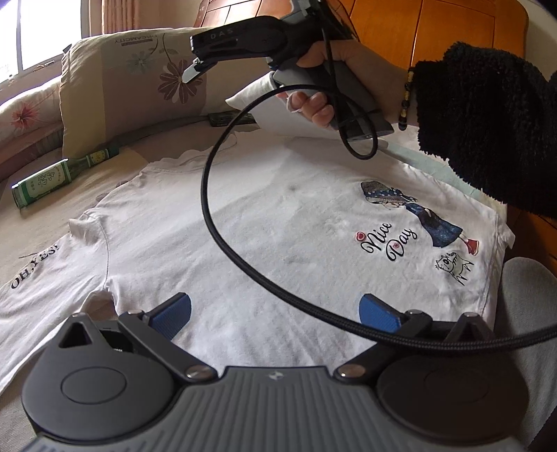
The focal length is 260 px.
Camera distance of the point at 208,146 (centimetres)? 44.1 centimetres
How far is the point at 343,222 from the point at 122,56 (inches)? 22.5 inches
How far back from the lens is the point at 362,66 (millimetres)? 179 millimetres
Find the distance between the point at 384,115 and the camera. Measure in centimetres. 19.7 centimetres
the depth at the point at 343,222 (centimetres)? 28.6 centimetres
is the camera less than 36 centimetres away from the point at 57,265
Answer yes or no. Yes
